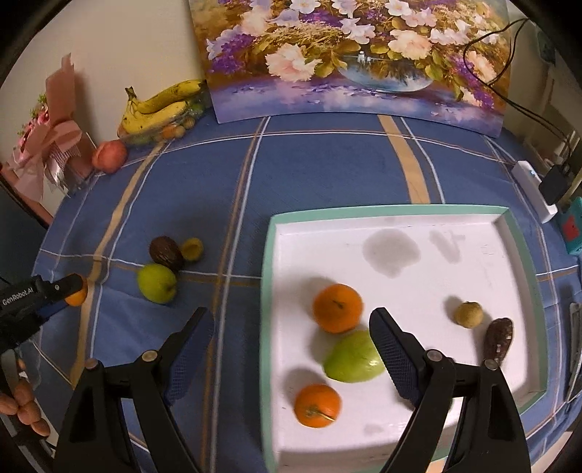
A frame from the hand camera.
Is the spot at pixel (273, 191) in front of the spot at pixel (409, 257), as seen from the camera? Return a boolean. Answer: False
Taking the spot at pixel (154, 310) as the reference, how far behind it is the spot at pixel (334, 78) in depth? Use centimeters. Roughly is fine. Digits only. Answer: 7
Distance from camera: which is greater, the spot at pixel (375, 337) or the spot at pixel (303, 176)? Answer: spot at pixel (303, 176)
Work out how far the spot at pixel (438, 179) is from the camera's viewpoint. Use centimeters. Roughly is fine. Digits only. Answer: 23
